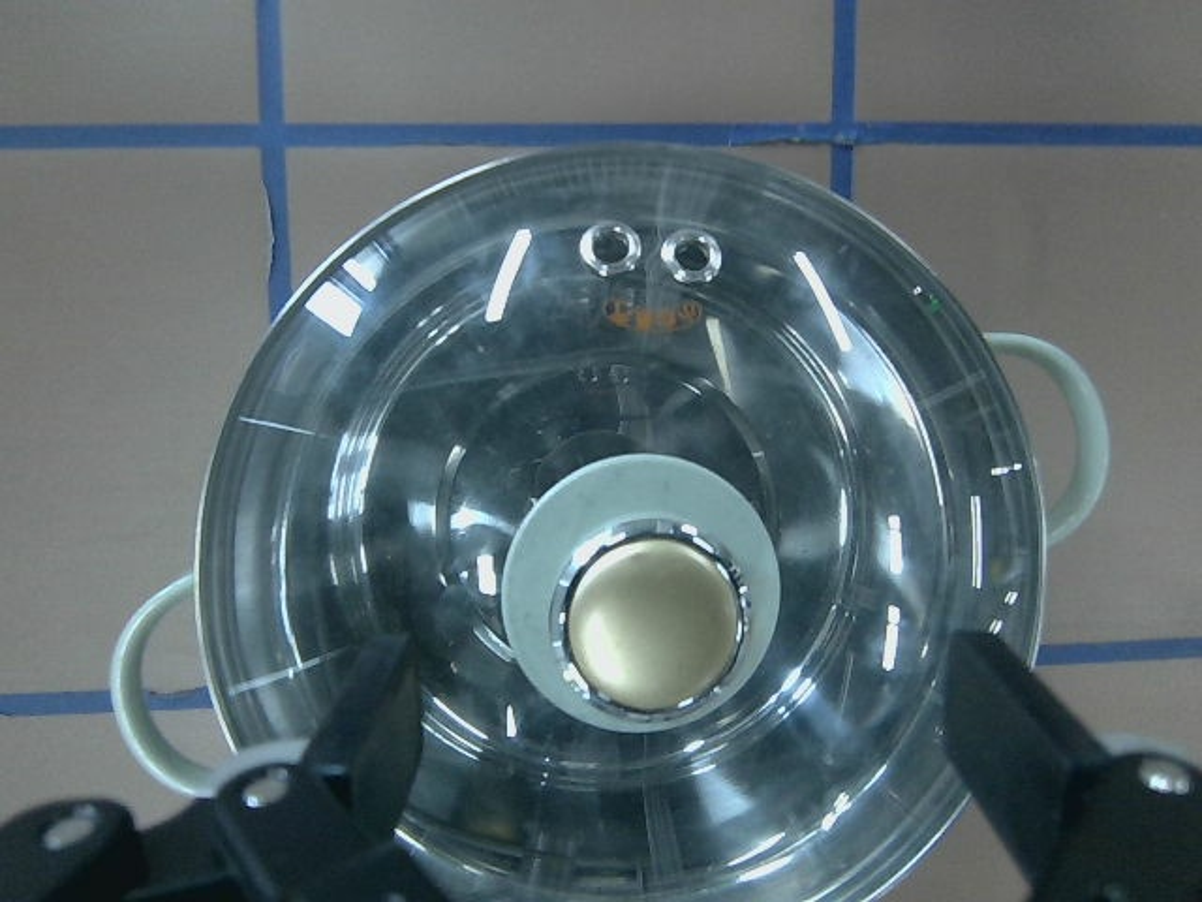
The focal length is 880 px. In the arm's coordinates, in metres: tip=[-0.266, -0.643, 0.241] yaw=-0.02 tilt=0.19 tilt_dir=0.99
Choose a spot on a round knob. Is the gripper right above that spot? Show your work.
Round knob: pixel (652, 609)
Where the gripper would land: (660, 623)
Error right in the picture ~ -0.002 m
Error up in the picture ~ 0.003 m
Picture right, in the arm's axes = (cos(yaw), sin(yaw)) = (cos(-0.02), sin(-0.02)) = (1.000, -0.020)
Picture up, in the arm's axes = (-sin(yaw), cos(yaw)) = (0.020, 1.000)
Move = error right * picture right + error up * picture up = -0.002 * (1.000, -0.020) + 0.003 * (0.020, 1.000) = (-0.002, 0.003) m
Goal = tip + move = (-0.266, -0.643) + (-0.002, 0.003) = (-0.268, -0.640) m
Length of the move = sqrt((-0.002)**2 + 0.003**2) = 0.004 m
Lined up (within 0.02 m)? 0.004 < 0.02, so yes
